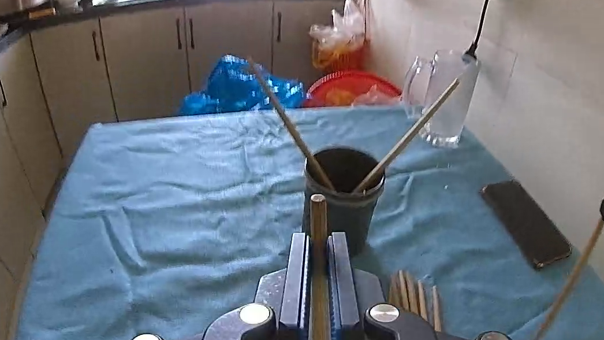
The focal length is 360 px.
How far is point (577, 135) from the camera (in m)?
0.516
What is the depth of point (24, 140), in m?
1.065
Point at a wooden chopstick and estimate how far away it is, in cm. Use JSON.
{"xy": [314, 166], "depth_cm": 35.5}
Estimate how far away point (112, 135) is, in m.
0.538
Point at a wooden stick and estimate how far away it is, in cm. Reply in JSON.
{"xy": [401, 145], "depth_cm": 34.8}
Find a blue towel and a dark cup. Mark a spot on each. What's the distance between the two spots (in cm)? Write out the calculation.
Blue towel: at (170, 221), depth: about 40.1 cm
Dark cup: at (346, 166), depth: about 38.5 cm
Gap across the image: about 22.2 cm
Depth gap = 40.1 - 38.5 = 1.6 cm
Distance = sqrt(gap across the image^2 + depth gap^2) = sqrt(22.2^2 + 1.6^2) = 22.3 cm
